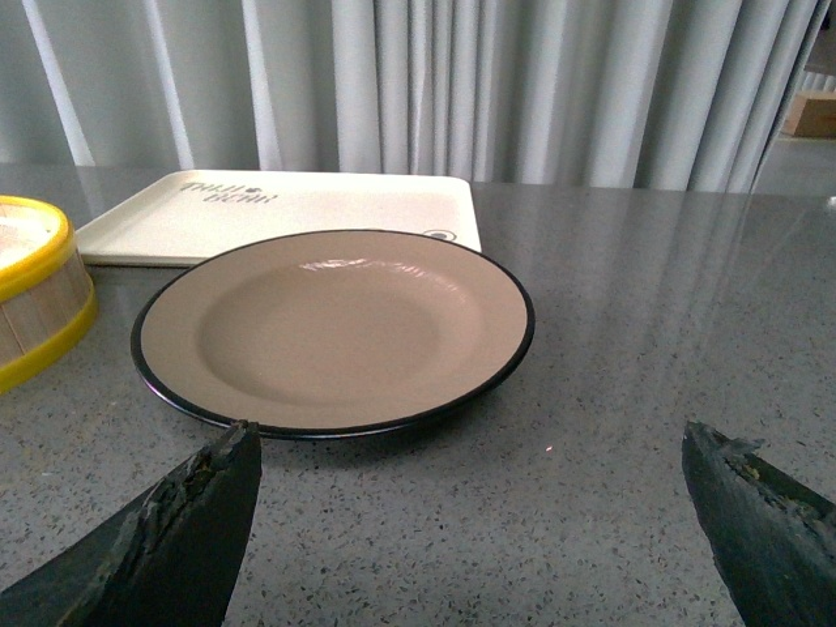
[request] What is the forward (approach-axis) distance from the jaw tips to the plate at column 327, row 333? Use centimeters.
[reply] 21.9 centimeters
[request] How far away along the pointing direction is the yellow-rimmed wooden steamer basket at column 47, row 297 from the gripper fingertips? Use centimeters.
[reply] 21.4 centimeters
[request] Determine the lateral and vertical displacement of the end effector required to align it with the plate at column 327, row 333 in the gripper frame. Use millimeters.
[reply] Left: 69 millimeters / down: 111 millimeters
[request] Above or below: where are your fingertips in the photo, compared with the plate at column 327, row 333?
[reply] Below
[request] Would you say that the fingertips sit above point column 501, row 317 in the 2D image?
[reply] No
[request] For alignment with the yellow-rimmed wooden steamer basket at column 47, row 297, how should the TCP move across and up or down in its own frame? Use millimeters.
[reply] Left: 245 millimeters / down: 82 millimeters
